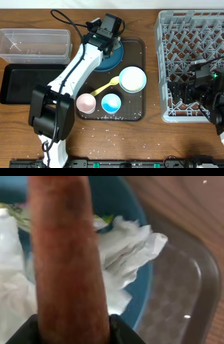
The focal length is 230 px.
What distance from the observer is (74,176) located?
84 millimetres

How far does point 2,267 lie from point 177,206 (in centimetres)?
20.9

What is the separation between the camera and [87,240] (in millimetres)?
82

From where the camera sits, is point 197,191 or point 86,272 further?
point 197,191

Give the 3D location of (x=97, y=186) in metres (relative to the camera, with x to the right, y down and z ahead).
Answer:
(-0.013, -0.065, 0.201)

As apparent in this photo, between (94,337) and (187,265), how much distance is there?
22.0cm

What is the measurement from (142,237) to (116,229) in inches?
0.84

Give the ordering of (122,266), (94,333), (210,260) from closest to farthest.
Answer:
(94,333) < (122,266) < (210,260)

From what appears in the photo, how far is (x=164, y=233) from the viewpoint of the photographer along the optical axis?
0.860ft

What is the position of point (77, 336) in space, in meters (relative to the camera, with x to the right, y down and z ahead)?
(-0.011, 0.025, 0.076)

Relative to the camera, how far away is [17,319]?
12.3 centimetres

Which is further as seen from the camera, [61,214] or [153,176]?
[153,176]

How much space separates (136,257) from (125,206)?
4.7cm

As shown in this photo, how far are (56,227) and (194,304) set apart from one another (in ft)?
0.775

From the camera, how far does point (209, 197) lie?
29.3 centimetres

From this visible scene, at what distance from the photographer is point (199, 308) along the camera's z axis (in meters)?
0.281

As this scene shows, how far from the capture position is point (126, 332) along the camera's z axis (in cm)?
8.0

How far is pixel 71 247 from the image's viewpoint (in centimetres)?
7.9

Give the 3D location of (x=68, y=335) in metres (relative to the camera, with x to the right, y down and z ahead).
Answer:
(-0.014, 0.024, 0.075)

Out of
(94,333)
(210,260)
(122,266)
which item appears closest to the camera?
(94,333)

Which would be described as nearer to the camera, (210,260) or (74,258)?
(74,258)

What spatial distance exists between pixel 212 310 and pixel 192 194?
0.135 meters

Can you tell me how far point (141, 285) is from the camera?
202mm
